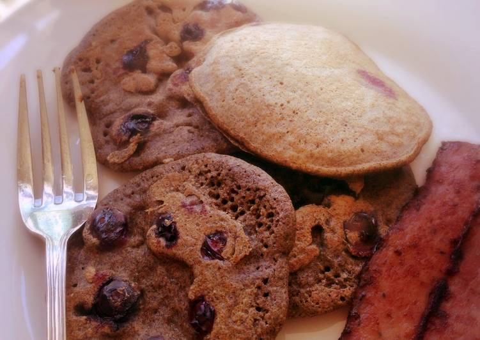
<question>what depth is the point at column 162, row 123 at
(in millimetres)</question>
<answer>approximately 248 millimetres</answer>
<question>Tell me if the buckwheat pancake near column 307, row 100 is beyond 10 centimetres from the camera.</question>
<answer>yes</answer>
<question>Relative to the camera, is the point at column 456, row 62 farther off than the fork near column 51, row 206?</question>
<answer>yes</answer>
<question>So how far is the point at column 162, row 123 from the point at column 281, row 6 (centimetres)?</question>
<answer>approximately 8.0 centimetres</answer>
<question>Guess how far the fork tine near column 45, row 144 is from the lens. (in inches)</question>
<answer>approximately 9.6 inches</answer>
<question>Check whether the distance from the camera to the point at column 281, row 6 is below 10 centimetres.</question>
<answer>no</answer>
